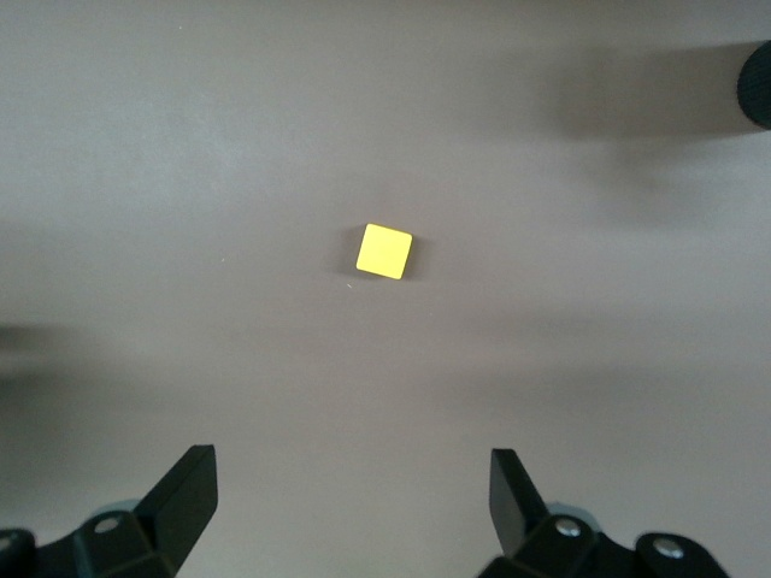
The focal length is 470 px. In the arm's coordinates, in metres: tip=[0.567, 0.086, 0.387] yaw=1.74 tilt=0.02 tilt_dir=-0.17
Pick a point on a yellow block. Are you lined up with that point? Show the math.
Yellow block: pixel (386, 252)
Spot straight below the gripper: (378, 296)
Gap right in the image ≈ 0.009 m
Gap up in the image ≈ 0.055 m
Image right, in the arm's axes = (cos(yaw), sin(yaw)) = (cos(1.74), sin(1.74)) = (-0.168, 0.986)
Image up, in the arm's axes = (-sin(yaw), cos(yaw)) = (-0.986, -0.168)
Move = gap right × image right + gap up × image up = 0.009 × (-0.168, 0.986) + 0.055 × (-0.986, -0.168) = (-0.056, 0.000) m
Goal = tip + move = (0.567, 0.086) + (-0.056, 0.000) = (0.511, 0.086) m
Length of the move = √((-0.056)² + 0.000²) = 0.056 m
Lined up (within 0.02 m)? 0.056 ≥ 0.02, so no
